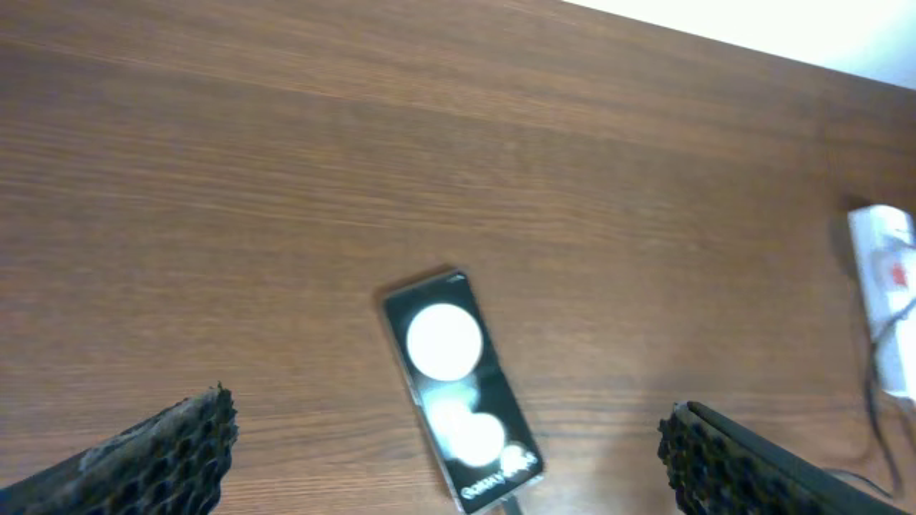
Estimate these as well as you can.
the phone located at (488, 455) lateral offset from jaws	22 millimeters to the right
jaw tips to the phone located at (488, 455) forward along the approach axis	166 millimeters
wrist frame vert delta from the gripper axis to the phone located at (488, 455)	202 millimeters down
